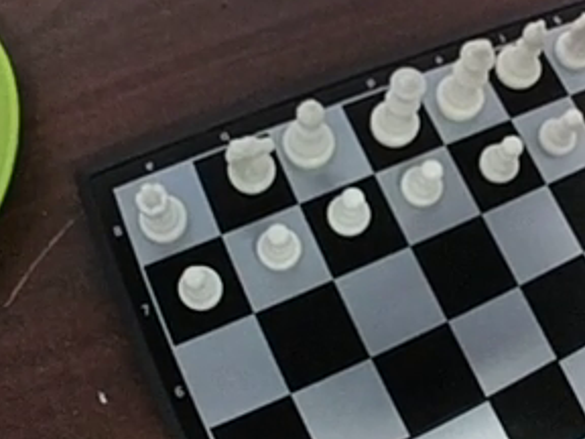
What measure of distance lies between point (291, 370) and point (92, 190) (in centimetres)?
10.2

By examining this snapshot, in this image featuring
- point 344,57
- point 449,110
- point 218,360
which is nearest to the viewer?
point 218,360

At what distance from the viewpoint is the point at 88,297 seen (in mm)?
264

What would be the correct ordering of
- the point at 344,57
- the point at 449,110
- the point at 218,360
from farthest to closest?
the point at 344,57 → the point at 449,110 → the point at 218,360

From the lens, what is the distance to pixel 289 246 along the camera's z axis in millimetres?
247

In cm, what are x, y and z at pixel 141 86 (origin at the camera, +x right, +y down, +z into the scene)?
(-6.7, -5.6, 29.1)

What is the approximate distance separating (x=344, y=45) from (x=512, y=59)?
0.076m

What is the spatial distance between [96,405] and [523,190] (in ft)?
0.613

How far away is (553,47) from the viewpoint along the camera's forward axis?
0.280 m

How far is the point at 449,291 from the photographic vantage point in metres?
0.249

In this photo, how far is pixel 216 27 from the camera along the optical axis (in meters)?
0.300

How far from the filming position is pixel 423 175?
0.248 meters

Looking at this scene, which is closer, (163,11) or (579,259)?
(579,259)

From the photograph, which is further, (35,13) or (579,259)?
(35,13)

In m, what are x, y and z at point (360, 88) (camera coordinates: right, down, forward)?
(0.027, -0.053, 0.273)

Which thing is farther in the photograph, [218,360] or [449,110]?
[449,110]

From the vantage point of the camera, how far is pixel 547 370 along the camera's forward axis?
24.0cm

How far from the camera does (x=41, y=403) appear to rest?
0.826ft

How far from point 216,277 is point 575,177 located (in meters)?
0.149

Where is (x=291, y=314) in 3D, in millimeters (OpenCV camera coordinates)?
(-1, 34, 247)

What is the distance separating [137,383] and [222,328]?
0.043 meters

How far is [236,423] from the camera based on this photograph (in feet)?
0.772

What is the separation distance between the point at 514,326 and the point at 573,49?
124 millimetres
